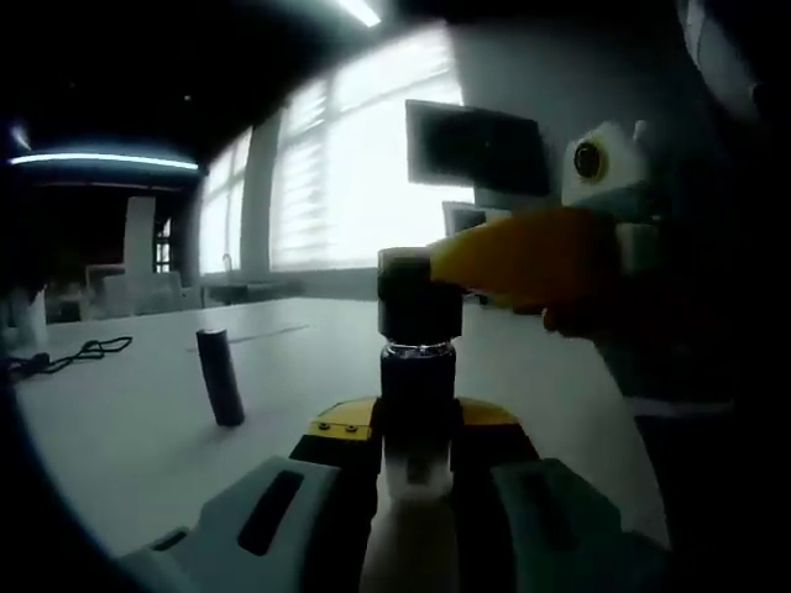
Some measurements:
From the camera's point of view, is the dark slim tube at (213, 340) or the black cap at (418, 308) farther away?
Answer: dark slim tube
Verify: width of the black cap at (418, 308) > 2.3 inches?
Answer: No.
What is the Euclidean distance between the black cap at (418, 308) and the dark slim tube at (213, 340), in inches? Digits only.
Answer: 6.4
